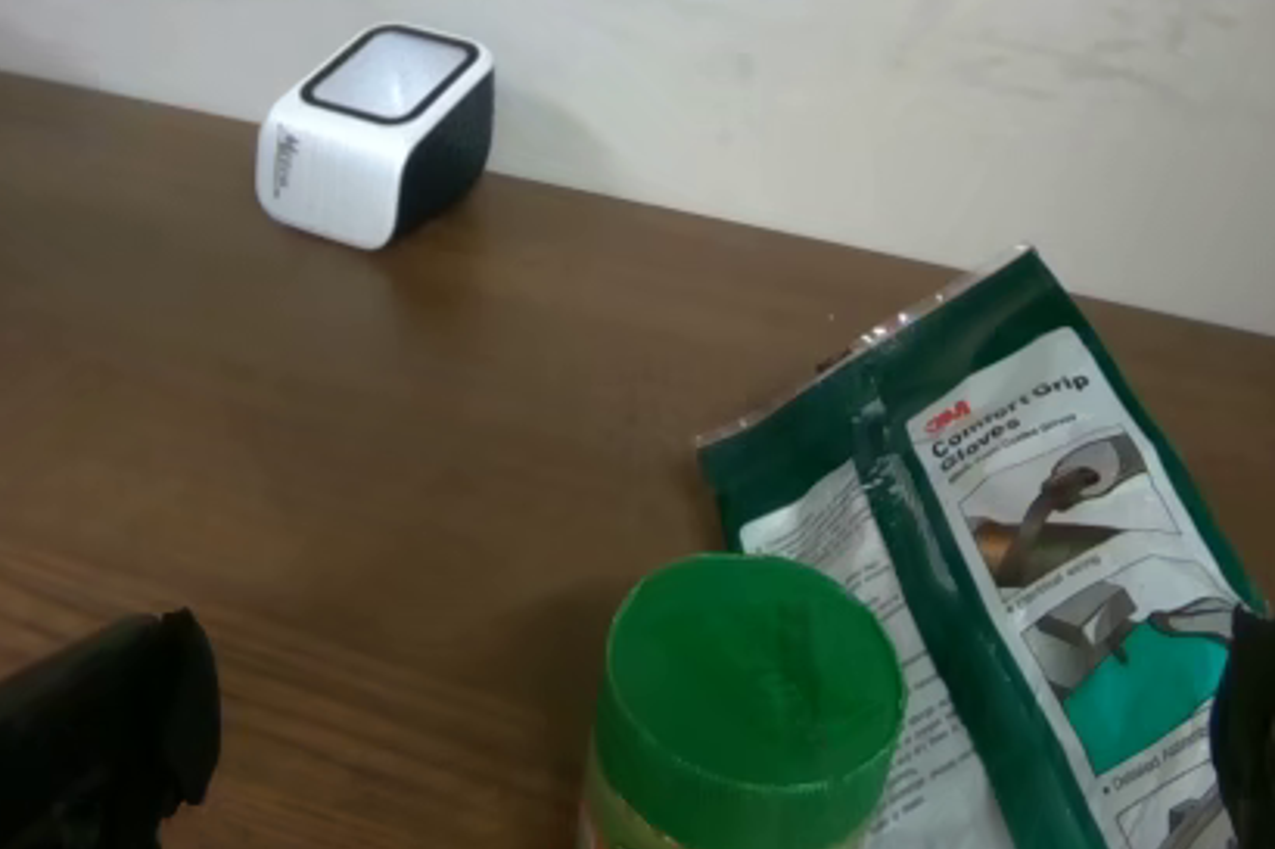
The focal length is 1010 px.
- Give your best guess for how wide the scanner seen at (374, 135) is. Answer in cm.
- about 11.8 cm
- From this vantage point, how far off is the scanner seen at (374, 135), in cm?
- about 51.3 cm
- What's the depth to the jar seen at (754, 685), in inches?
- about 8.3 in
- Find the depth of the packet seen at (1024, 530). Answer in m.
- about 0.266 m
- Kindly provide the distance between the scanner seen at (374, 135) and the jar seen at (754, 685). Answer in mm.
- about 387 mm
